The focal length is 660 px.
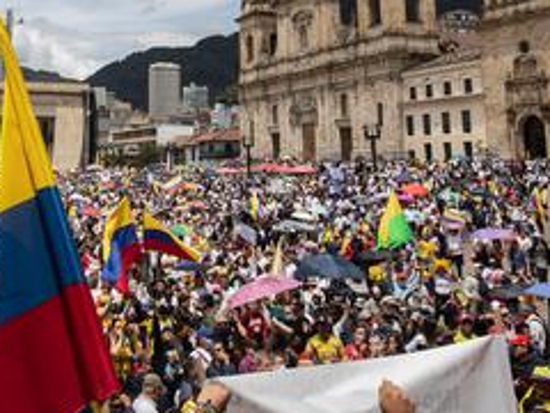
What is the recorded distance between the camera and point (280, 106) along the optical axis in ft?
260

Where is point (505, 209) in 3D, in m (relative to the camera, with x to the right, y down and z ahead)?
(7.60, -0.09, 25.37)

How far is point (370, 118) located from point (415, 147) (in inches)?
234

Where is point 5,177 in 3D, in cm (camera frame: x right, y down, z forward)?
(-134, -13, 306)

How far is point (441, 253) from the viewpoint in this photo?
19019mm

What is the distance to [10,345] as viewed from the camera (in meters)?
2.90

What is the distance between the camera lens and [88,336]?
3.10 m

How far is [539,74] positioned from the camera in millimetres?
54251

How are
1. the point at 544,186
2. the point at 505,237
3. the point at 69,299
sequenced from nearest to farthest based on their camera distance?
the point at 69,299, the point at 505,237, the point at 544,186

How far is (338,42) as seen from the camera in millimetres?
72334

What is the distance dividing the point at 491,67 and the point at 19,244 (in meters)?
58.3

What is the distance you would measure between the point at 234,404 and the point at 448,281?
12.0 m

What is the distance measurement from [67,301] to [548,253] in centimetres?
1880

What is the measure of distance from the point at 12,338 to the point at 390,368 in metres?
2.03

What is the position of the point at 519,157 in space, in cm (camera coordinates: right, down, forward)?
(1760, -417, 5485)

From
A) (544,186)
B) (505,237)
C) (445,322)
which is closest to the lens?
(445,322)

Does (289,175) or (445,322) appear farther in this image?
(289,175)

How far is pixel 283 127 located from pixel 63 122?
92.3ft

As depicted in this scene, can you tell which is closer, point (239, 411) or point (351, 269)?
point (239, 411)

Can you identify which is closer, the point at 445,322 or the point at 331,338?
the point at 331,338

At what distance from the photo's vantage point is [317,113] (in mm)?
74417

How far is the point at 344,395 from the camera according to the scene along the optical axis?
12.1 ft

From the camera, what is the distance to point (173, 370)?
9189mm
